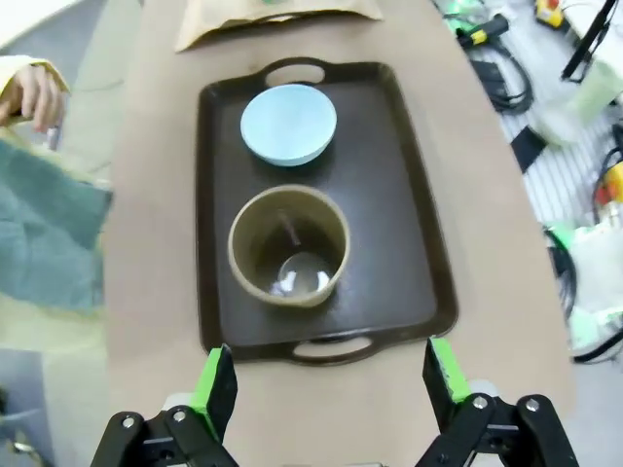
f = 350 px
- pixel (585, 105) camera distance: 22.2 inches
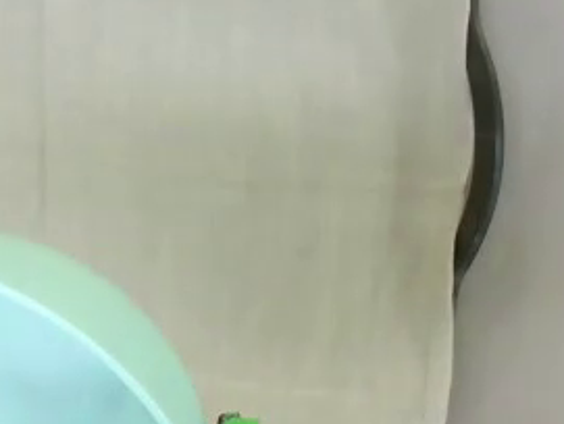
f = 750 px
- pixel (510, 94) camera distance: 13.4 inches
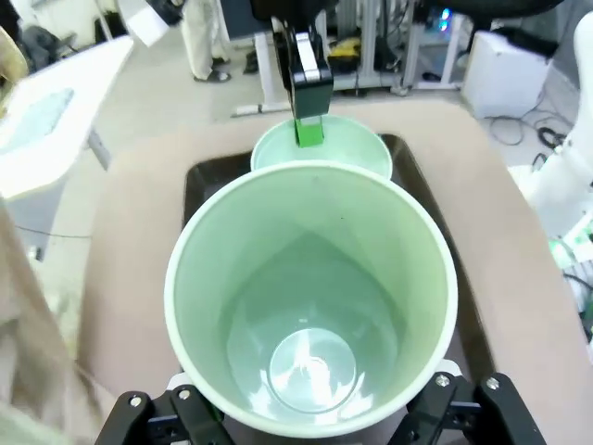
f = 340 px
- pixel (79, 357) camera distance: 12.3 inches
